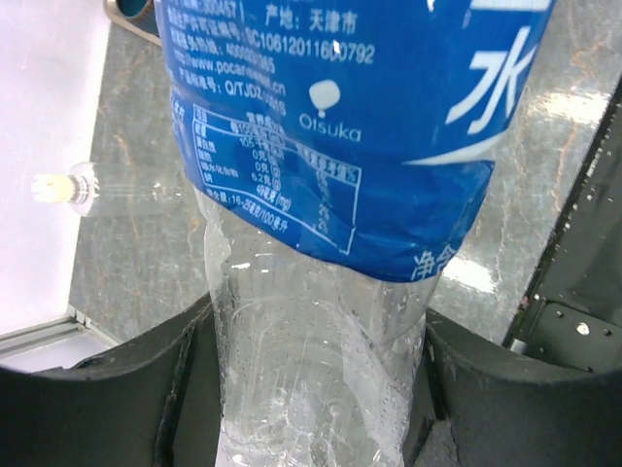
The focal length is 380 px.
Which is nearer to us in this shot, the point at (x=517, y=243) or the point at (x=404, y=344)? The point at (x=404, y=344).
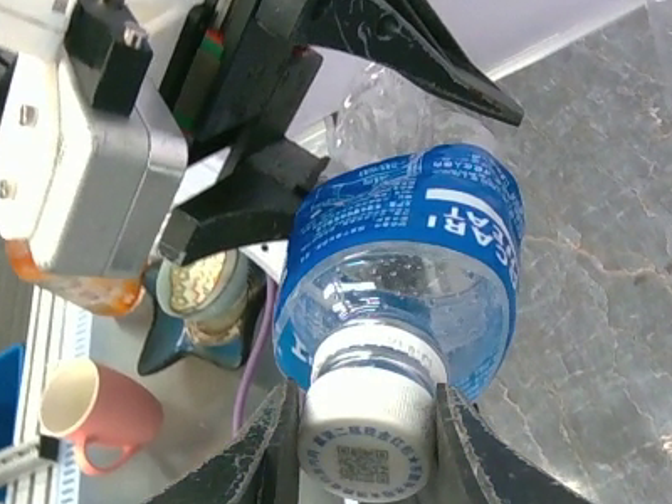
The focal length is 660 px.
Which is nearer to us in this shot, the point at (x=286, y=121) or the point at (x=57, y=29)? The point at (x=57, y=29).
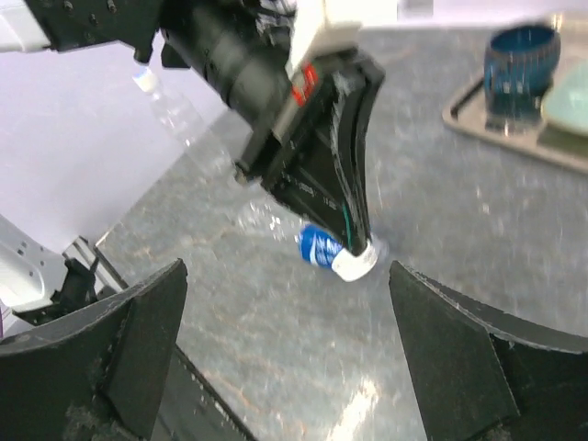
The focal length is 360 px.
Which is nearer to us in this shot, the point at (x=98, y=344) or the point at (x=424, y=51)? The point at (x=98, y=344).
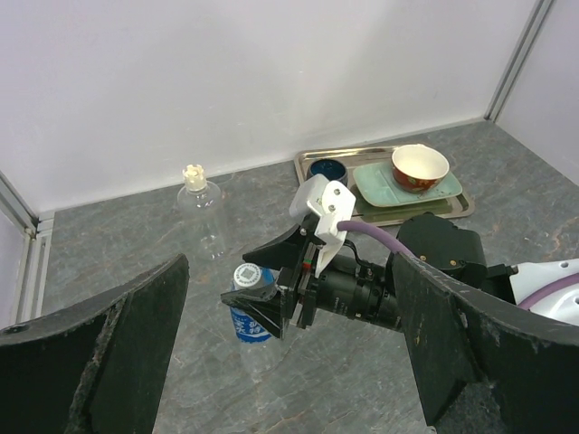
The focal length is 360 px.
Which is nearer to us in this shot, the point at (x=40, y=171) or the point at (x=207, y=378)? The point at (x=207, y=378).
